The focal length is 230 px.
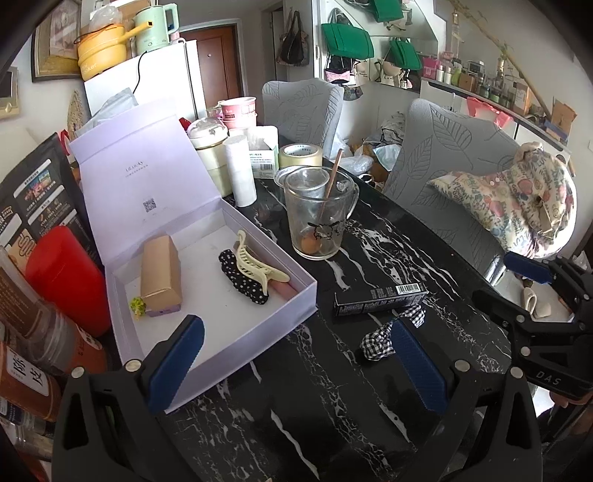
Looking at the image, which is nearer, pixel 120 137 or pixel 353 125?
pixel 120 137

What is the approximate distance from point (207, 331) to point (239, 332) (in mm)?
41

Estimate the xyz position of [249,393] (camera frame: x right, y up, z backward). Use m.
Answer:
(-0.047, -0.147, -0.199)

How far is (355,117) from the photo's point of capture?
1920 millimetres

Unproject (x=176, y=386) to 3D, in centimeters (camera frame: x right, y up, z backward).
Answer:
(-4.9, -5.5, -7.2)

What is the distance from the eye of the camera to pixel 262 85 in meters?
2.556

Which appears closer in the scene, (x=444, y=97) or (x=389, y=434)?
(x=389, y=434)

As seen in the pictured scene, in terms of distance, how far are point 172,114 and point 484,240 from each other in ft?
2.333

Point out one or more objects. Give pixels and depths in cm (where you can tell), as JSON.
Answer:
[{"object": "table", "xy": [334, 389], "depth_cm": 20.0}, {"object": "open box", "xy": [208, 334]}]

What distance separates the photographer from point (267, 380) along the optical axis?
0.210 meters

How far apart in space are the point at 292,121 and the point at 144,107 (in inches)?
20.97

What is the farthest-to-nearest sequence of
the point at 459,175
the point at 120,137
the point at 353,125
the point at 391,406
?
the point at 353,125, the point at 459,175, the point at 120,137, the point at 391,406

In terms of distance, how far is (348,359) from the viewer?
0.222 meters

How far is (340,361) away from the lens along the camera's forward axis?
222 mm

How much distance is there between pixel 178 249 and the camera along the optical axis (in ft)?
1.103

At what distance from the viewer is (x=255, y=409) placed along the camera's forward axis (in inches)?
7.37

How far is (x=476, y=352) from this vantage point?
201 mm

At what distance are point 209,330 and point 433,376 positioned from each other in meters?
0.245
